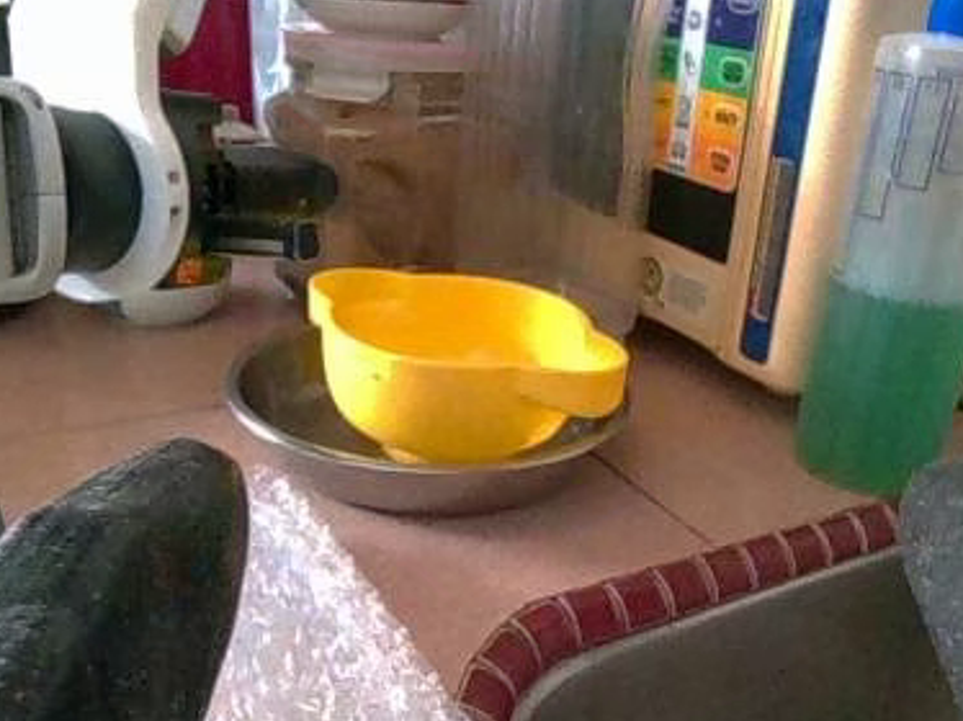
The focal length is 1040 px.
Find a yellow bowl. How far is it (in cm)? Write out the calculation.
Location: (451, 366)
Opposite edges: (325, 360), (623, 381)
Apparent span = sqrt((623 - 325)^2 + (381 - 360)^2) = 299 px
Actual span ≈ 11.0 cm
Depth = focal length * actual span / apparent span = 1040 * 11.0 / 299 = 38.3 cm
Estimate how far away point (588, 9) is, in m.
0.457
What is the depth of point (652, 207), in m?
0.508
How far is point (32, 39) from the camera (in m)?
0.308
